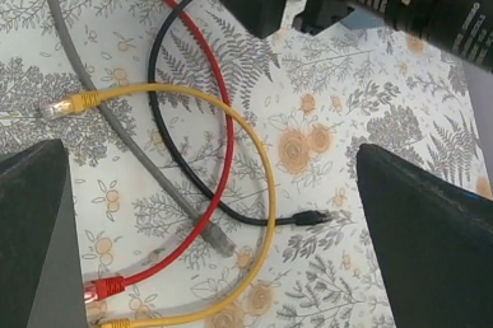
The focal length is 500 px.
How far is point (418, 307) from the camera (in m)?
0.106
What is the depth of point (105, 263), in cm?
36.6
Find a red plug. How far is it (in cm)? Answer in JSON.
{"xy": [98, 290], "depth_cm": 34.4}
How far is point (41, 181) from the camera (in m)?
0.131
